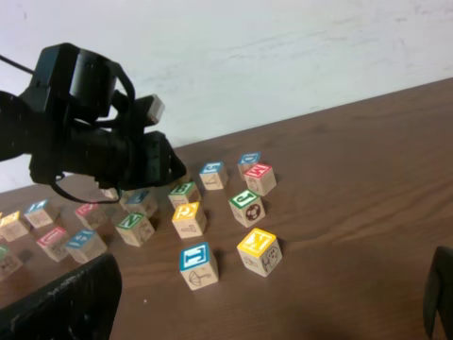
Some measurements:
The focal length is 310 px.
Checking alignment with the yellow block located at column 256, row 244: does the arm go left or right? Hmm, left.
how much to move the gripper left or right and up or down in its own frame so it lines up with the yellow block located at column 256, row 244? The gripper should go 1.4 centimetres left and 12.0 centimetres down.
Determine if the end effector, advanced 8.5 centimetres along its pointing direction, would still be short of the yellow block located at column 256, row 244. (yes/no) yes
